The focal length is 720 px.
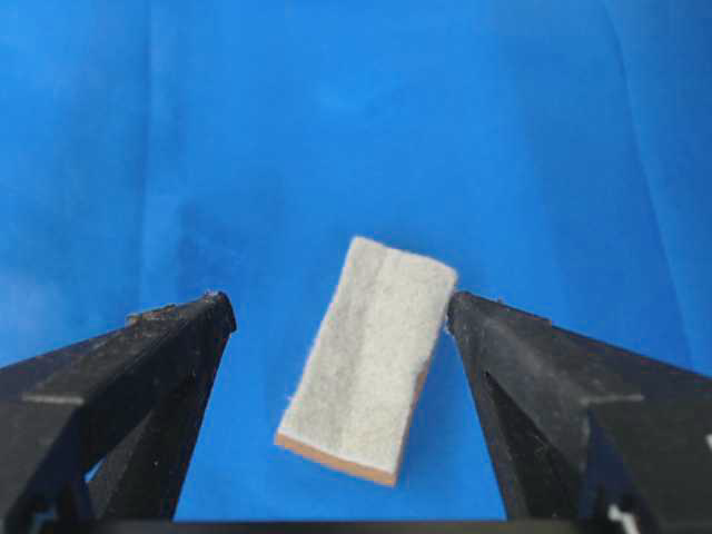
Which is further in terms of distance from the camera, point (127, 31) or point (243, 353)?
point (127, 31)

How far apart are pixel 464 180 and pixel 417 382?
5.20 inches

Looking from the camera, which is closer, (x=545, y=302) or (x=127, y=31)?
(x=545, y=302)

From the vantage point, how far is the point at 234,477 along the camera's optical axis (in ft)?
1.116

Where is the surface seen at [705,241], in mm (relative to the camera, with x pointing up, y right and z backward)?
(19, 192, -391)

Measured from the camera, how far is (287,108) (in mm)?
431

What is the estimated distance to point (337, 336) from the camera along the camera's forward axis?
342 mm

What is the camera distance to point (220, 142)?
0.421m

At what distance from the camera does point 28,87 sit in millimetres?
439

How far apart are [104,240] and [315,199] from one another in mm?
117

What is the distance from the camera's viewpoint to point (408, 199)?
0.404 m

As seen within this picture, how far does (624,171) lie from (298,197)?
0.185 metres

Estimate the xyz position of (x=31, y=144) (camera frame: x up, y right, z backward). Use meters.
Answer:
(0.078, -0.186, -0.421)

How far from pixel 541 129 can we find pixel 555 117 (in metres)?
0.013

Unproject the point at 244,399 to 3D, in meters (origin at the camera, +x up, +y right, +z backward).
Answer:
(-0.060, -0.053, -0.356)

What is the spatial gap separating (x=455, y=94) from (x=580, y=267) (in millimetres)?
131

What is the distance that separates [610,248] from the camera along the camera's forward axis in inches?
15.36

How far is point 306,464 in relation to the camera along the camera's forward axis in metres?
0.343

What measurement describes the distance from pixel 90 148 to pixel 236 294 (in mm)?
130

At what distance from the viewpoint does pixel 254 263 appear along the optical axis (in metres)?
0.388
